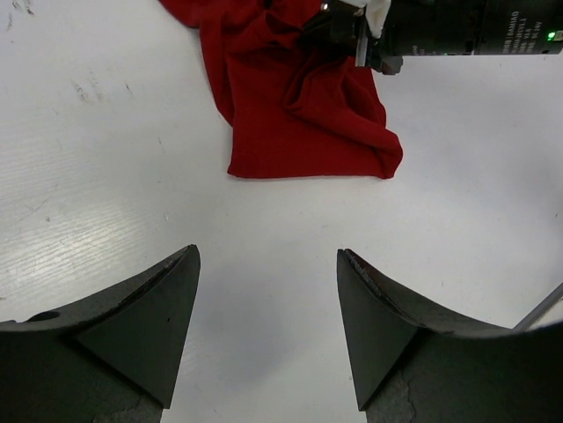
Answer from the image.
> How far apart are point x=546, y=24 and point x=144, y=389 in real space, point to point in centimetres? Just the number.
27.2
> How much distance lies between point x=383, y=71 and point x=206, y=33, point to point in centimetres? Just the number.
17.9
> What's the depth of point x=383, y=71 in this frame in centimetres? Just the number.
27.6
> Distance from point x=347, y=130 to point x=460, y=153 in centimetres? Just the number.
20.1
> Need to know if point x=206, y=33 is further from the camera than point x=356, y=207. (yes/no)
no
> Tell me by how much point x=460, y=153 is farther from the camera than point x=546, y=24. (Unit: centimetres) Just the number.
27.0
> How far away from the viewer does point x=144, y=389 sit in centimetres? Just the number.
9.2
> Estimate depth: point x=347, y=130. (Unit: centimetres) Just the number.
37.3
